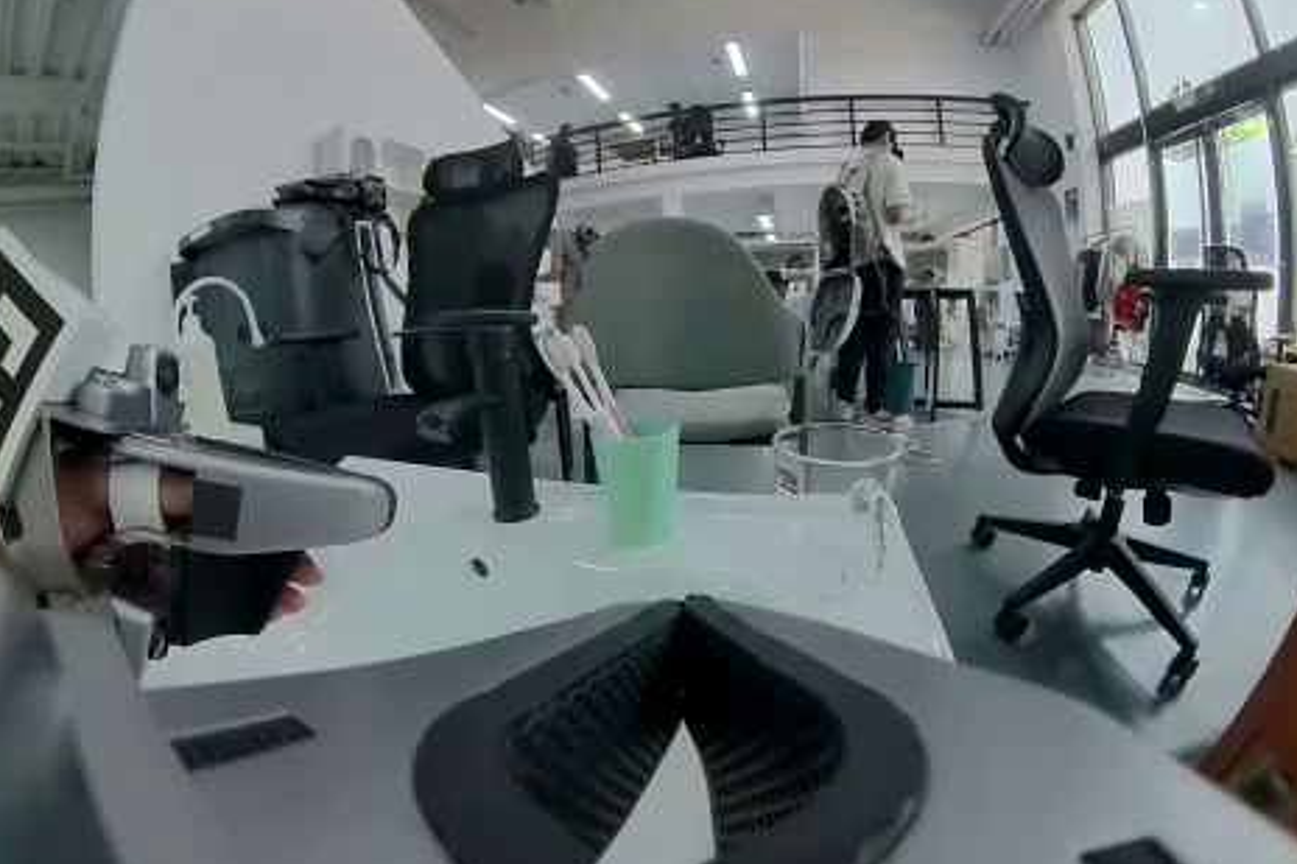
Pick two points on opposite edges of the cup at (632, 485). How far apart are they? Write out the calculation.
Physical size ≈ 5.6 cm
Edges: (602, 485), (675, 485)
Size in the image = 675 - 602 = 73 px
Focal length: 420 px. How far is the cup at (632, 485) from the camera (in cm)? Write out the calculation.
Distance from the camera = focal length * physical size / size in the image = 420 * 5.6 / 73 = 32.2 cm
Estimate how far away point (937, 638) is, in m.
0.203
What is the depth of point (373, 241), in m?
1.128
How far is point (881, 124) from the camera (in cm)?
191.5
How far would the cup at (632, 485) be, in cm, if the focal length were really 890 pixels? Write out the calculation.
Distance from the camera = focal length * physical size / size in the image = 890 * 5.6 / 73 = 68.3 cm
